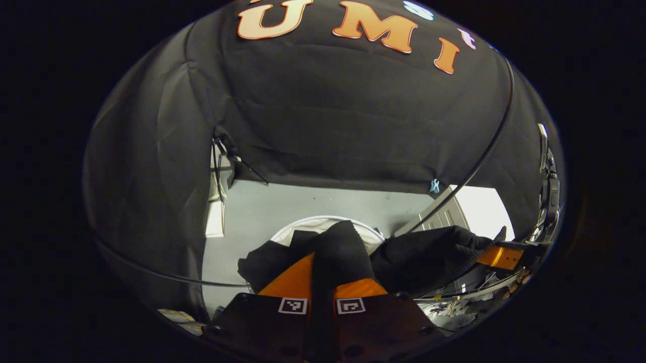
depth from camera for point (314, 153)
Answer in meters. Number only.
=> 0.941
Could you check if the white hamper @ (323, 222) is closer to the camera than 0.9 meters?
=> Yes
